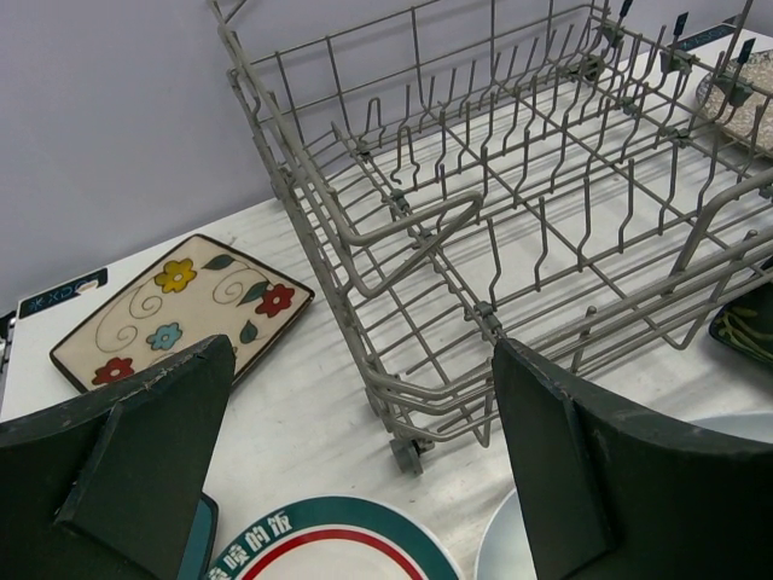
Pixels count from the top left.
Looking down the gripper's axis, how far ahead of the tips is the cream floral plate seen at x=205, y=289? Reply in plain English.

Ignoring sideways offset, the cream floral plate seen at x=205, y=289 is ahead of the fingertips along the gripper's axis by 254 millimeters.

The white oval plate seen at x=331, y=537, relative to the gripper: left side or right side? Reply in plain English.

In the photo, the white oval plate seen at x=331, y=537 is found to the left of the gripper.

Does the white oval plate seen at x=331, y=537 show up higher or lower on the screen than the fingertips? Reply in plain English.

The white oval plate seen at x=331, y=537 is lower in the frame.

